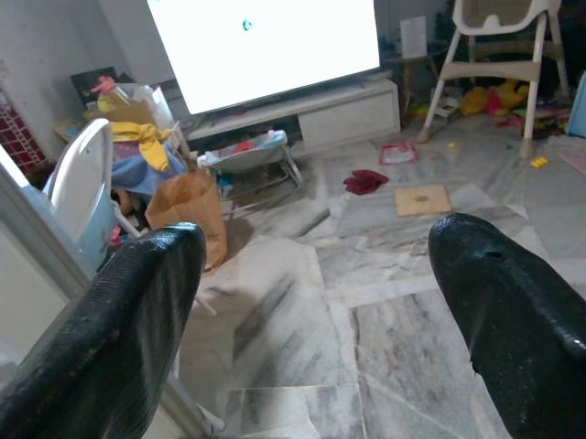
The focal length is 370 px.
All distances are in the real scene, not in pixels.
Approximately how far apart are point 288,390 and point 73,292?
692 mm

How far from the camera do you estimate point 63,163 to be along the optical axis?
2.165 ft

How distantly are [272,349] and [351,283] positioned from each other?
34.6cm

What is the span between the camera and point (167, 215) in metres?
1.340

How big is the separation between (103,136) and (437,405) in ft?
3.268

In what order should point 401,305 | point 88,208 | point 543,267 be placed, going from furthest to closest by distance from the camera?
point 401,305, point 88,208, point 543,267

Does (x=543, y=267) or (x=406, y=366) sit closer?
(x=543, y=267)

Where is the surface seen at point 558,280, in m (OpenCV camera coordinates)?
(0.047, 0.011, 0.067)

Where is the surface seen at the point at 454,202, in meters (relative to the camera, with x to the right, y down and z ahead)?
(0.640, -0.067, 1.509)

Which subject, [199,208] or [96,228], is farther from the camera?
[199,208]

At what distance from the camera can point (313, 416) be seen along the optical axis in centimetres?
91.9

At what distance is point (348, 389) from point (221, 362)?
0.395 metres

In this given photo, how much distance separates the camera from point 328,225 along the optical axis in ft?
5.191

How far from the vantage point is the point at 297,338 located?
1.125 m

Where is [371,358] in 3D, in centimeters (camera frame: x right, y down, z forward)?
(20.2, 38.1, 101.1)

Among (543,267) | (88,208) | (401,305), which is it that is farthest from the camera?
(401,305)

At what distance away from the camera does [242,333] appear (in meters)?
1.193

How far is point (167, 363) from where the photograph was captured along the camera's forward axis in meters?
0.080

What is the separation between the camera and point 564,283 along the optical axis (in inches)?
2.65

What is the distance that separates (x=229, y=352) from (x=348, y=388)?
1.274ft

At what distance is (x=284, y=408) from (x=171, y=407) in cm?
29.5

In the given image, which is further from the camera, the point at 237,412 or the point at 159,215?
the point at 159,215

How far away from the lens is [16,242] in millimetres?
407
